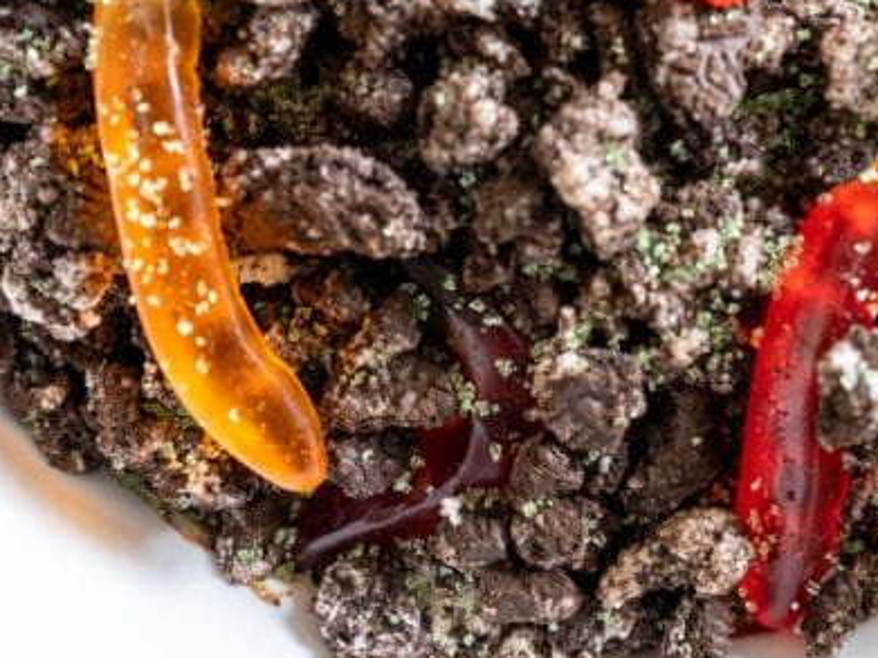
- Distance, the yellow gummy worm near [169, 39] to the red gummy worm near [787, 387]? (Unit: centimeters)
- Somewhere around 5.9 cm.
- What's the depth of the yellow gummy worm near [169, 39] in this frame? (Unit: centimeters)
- That's 24.6 cm.
